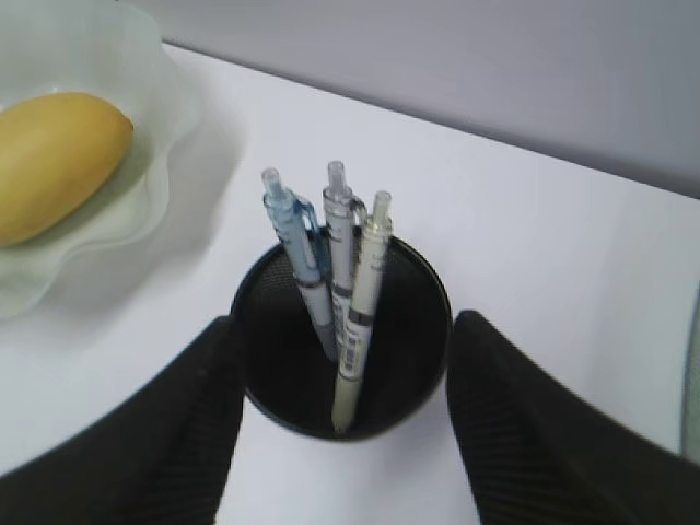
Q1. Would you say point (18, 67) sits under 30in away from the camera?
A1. yep

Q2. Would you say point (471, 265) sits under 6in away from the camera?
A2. nope

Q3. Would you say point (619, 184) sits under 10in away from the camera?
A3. nope

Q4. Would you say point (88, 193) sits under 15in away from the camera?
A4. yep

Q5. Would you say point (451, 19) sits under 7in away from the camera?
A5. nope

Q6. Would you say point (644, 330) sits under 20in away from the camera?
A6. yep

